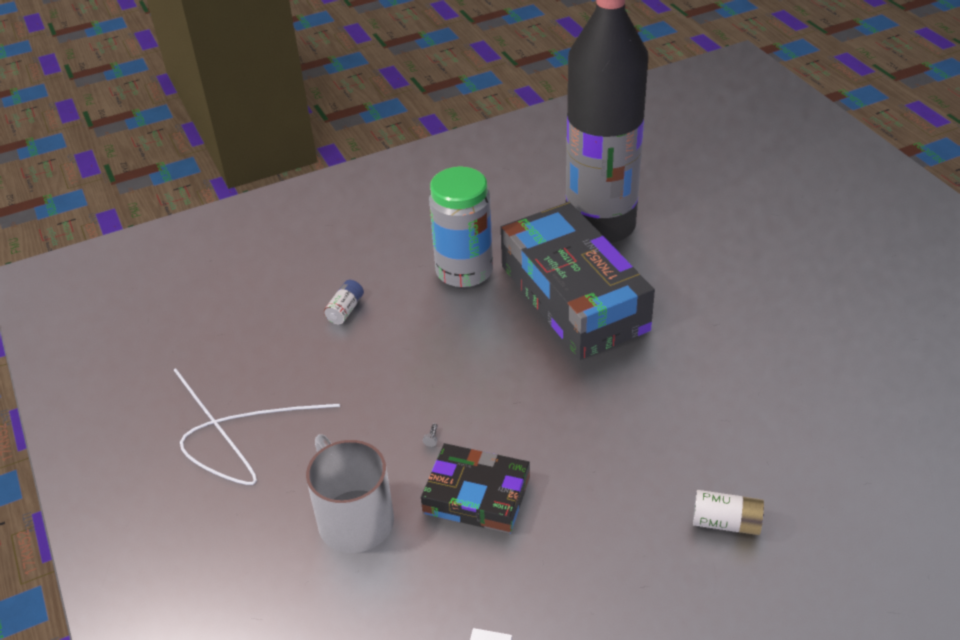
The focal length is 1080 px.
estimated depth of the surface at (x=698, y=219) = 1.35 m
distance from camera to the battery at (x=728, y=512) = 0.99 m
true distance the battery at (x=728, y=512) to the surface at (x=781, y=26) = 2.77 m
the mug at (x=348, y=481) depth = 1.04 m
closest to lens, the jar at (x=461, y=226) or the surface at (x=781, y=26) = the jar at (x=461, y=226)
farther from camera (the surface at (x=206, y=162) vs the surface at (x=654, y=146)) = the surface at (x=206, y=162)
the surface at (x=463, y=498) camera distance = 1.01 m
